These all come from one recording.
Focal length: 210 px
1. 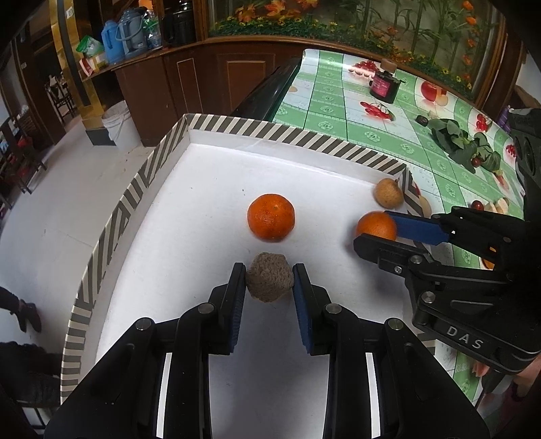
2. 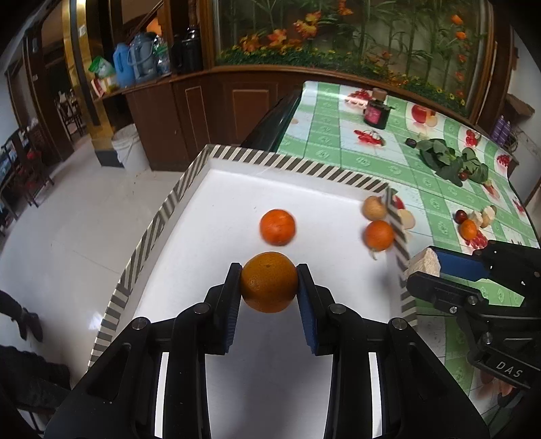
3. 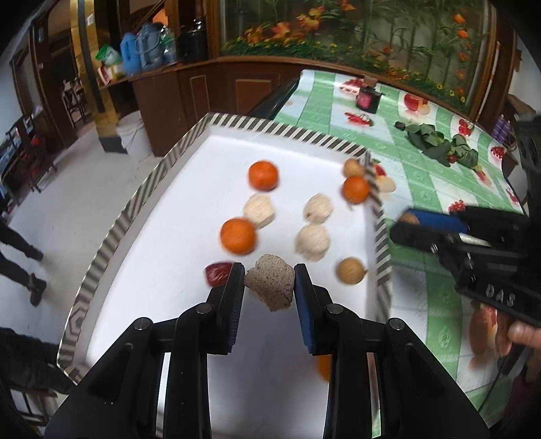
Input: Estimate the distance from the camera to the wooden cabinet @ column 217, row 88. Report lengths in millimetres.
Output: approximately 1147 millimetres
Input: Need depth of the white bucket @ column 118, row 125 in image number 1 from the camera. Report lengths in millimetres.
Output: approximately 1154 millimetres
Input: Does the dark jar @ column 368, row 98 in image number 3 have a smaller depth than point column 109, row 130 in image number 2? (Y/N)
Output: Y
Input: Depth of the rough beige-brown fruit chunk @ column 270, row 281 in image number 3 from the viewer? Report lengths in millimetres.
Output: approximately 113 millimetres
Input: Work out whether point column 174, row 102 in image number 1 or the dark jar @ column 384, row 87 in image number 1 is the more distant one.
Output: point column 174, row 102 in image number 1
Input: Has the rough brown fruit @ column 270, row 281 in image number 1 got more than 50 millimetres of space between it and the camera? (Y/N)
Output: Y
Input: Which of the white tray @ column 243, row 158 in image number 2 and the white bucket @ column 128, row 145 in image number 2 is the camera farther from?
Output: the white bucket
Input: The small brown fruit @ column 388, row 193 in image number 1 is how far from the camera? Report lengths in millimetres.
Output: approximately 164 millimetres
